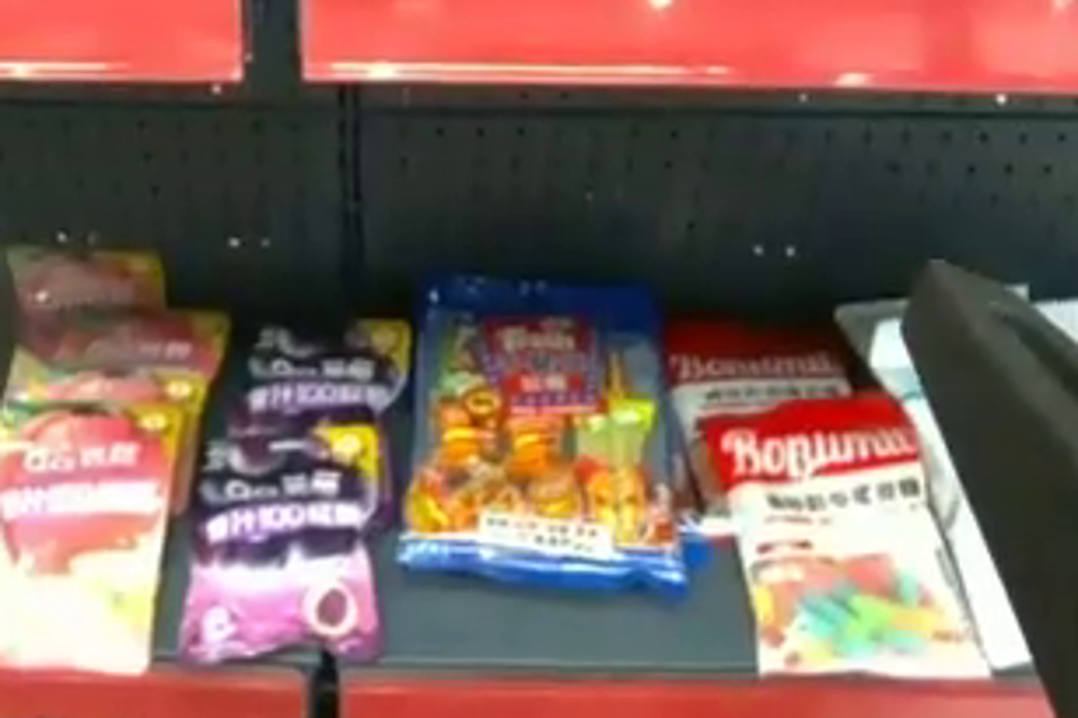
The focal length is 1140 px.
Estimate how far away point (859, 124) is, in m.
0.712
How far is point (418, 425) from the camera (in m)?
0.690
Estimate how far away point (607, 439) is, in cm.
68.4
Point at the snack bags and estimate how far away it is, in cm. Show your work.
Location: (313, 488)
Edge pixels: (197, 479), (392, 501)
Size in the image = sqrt((392 - 197)**2 + (501 - 479)**2) = 196 px
True size ~ 12.0 cm
Depth = focal length * true size / size in the image = 1140 * 12.0 / 196 = 69.8 cm
